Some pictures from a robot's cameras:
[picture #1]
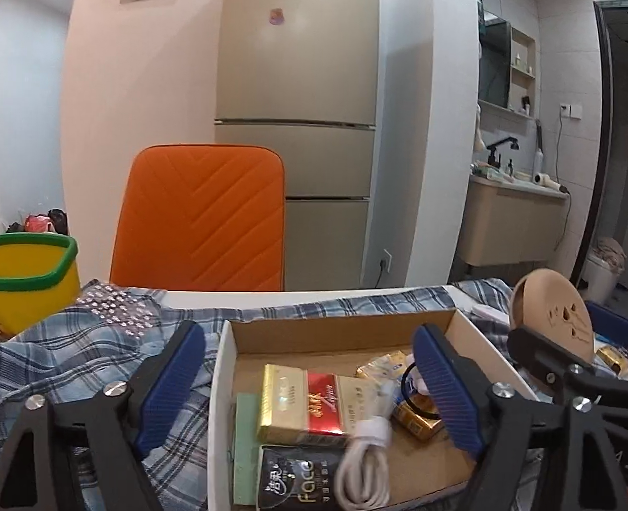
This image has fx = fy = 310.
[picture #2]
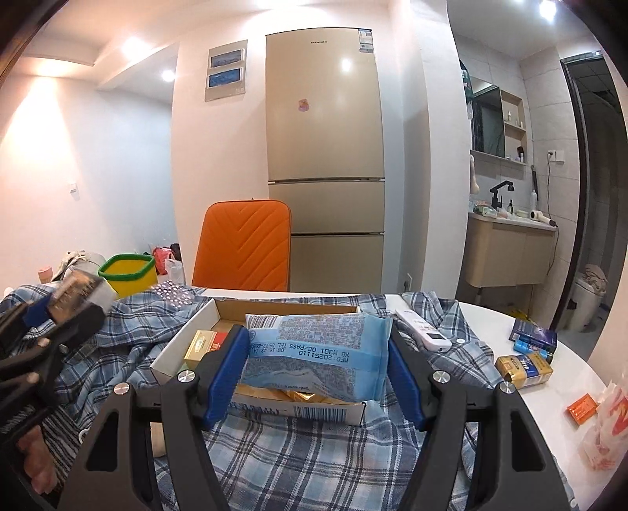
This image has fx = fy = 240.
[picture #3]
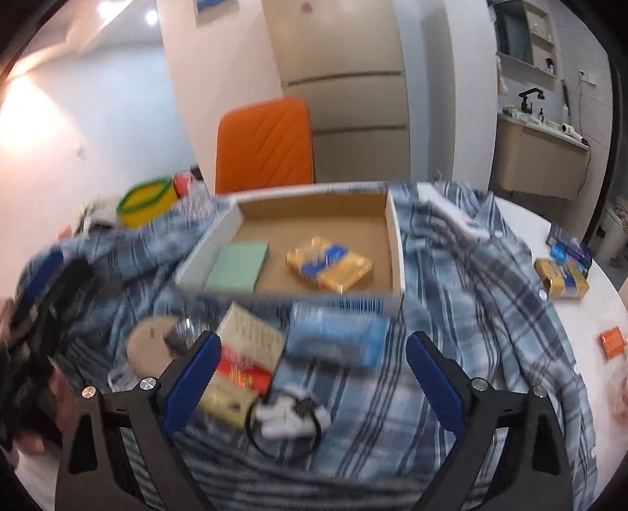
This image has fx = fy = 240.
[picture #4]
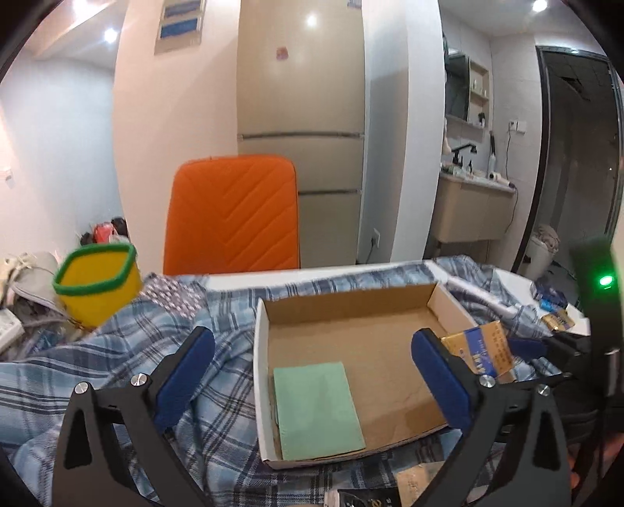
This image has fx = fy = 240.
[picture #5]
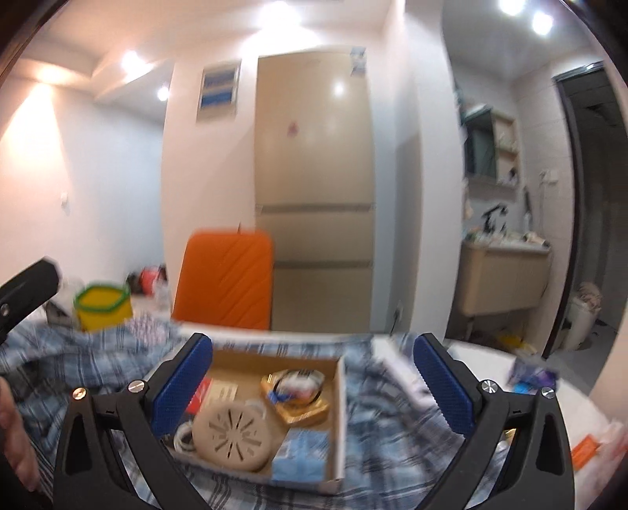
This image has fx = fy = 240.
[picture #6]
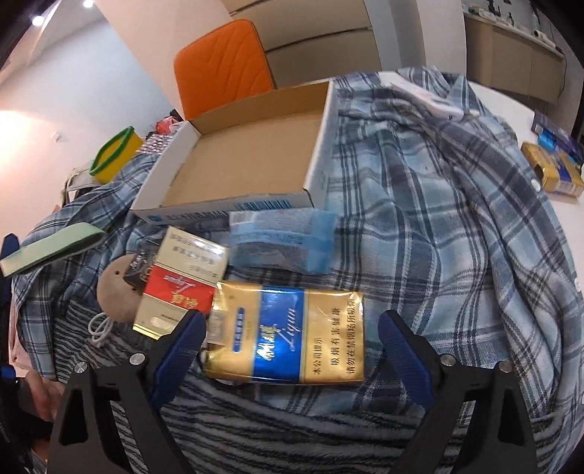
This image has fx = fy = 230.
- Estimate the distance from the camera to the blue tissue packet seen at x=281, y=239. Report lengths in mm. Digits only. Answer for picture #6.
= 141
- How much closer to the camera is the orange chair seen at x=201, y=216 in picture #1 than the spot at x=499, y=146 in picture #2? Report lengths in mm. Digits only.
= 819
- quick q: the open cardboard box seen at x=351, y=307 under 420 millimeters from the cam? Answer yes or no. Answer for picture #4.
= Yes
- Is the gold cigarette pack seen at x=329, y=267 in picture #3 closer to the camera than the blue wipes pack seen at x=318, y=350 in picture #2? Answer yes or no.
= No
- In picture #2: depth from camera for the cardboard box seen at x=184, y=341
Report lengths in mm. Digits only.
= 291
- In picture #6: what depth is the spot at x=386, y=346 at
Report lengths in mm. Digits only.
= 92
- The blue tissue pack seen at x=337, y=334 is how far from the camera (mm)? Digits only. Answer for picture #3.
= 174
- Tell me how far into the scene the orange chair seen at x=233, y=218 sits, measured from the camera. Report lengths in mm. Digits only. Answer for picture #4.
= 543
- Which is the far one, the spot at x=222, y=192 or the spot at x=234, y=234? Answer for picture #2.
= spot at x=222, y=192
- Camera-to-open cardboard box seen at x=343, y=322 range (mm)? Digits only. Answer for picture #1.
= 293
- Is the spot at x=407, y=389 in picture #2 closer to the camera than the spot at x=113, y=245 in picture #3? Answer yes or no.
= Yes
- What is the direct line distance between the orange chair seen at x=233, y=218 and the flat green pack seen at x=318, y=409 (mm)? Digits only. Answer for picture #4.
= 469
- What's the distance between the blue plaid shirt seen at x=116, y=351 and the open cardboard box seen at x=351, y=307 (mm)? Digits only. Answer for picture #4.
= 282
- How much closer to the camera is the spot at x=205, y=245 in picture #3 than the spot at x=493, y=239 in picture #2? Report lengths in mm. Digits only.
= 760
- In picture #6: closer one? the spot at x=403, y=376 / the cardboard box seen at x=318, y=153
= spot at x=403, y=376
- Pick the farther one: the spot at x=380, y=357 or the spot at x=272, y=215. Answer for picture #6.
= spot at x=272, y=215
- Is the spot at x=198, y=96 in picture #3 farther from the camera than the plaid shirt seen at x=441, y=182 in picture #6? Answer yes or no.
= Yes
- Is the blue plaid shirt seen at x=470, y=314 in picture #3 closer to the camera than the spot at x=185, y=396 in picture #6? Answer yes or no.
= No
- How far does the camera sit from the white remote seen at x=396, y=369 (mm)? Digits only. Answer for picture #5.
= 309
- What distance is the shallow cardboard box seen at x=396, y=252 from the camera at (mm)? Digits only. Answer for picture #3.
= 235
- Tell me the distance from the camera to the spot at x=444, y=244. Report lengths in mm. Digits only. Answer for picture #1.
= 1286
